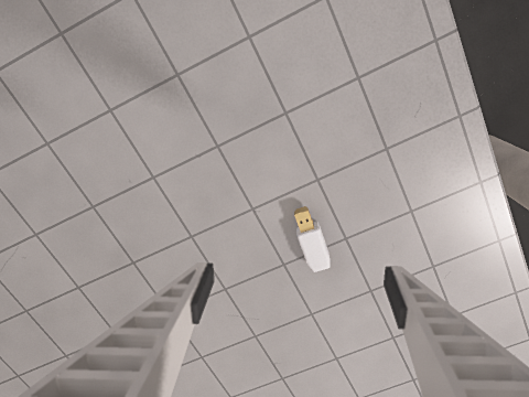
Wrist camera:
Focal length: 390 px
Is the point at [211, 13] on the gripper's line, within 4 centimetres? No.
If I want the fingers aimed exactly at the point at [13, 344], how do I shift them without going forward (cm)? A rough figure will do. Spell it out. Left nineteen centimetres and down eleven centimetres.
In gripper-forward terms, how far away is the plug from the tips (cm)? A rough figure will do. Spell it out. Eight centimetres.
What is the remaining forward travel for the fingers to reach the point at [211, 13] (cm)? A rough figure will do. Spell it out. Nine centimetres.
